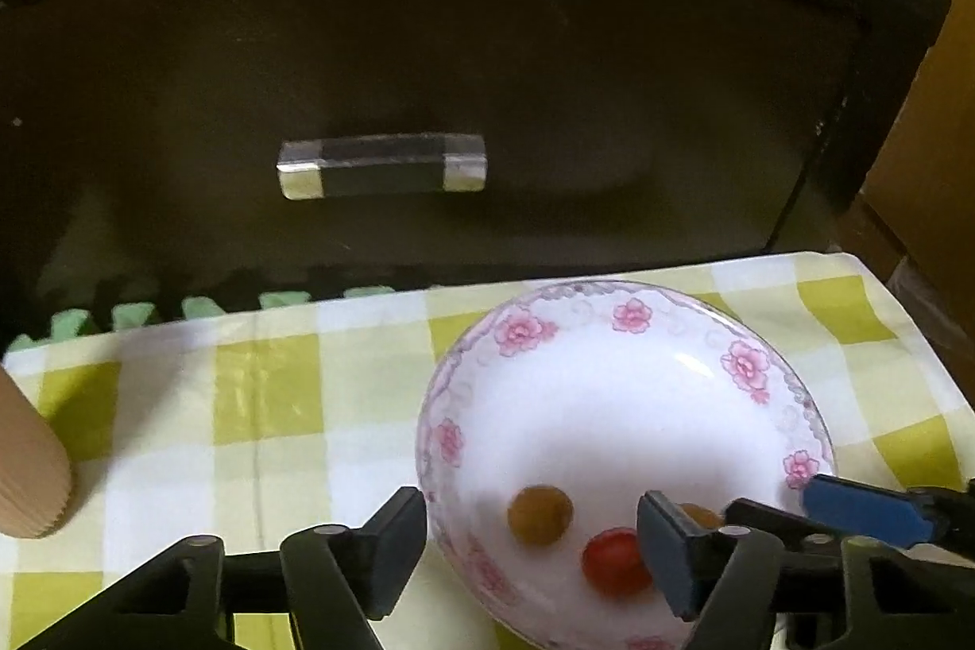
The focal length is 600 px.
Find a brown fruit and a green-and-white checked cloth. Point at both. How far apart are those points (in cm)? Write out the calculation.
Brown fruit: at (539, 515), depth ≈ 23.3 cm
Green-and-white checked cloth: at (252, 429), depth ≈ 25.2 cm
Gap across the image ≈ 13.6 cm
Depth gap = 25.2 − 23.3 = 1.9 cm
Distance = √(gap across the image² + depth gap²) = √(13.6² + 1.9²) = 13.7 cm
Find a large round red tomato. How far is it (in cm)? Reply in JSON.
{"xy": [614, 569], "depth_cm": 21.4}
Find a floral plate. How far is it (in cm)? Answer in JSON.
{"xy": [605, 392], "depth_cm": 28.3}
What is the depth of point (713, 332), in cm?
28.8
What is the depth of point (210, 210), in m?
0.251
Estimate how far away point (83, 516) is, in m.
0.209
